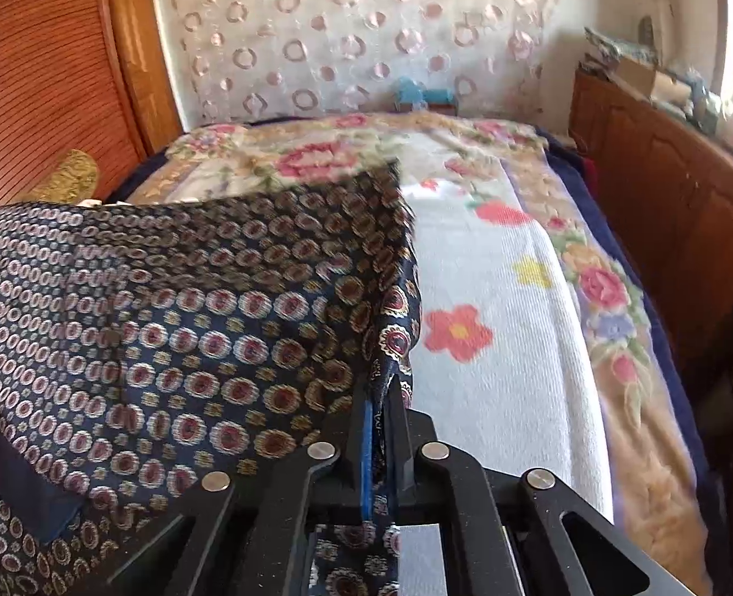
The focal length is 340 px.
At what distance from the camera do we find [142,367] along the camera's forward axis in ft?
0.46

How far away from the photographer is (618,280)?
48.3cm

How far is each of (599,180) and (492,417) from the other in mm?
1602

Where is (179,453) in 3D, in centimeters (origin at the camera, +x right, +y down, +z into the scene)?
(-8.1, 6.7, 12.1)

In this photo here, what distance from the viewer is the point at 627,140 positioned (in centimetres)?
94.9

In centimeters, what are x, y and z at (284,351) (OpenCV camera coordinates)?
(-3.5, 2.3, 14.3)

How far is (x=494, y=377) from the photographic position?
130 mm

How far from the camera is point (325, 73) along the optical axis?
1484 mm

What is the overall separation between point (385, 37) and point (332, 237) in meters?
1.70

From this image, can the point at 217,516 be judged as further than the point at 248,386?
No

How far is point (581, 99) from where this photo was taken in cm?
124.6

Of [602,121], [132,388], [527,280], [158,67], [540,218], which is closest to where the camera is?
[132,388]

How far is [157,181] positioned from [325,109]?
112.0cm

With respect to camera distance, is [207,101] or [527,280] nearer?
[527,280]

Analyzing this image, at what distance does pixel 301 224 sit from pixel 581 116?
179.7 cm

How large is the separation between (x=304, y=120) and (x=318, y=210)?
113.9 centimetres

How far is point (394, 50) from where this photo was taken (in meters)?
1.36

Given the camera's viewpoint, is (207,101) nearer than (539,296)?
No

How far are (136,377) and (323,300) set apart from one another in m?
0.10

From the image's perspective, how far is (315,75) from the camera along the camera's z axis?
149.4 cm

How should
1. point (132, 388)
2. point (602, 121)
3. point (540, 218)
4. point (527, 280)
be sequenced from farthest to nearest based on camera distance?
point (602, 121), point (540, 218), point (527, 280), point (132, 388)

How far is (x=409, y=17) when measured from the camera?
1222mm

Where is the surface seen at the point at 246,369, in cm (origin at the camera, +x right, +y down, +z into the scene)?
(-5.2, 3.1, 14.0)
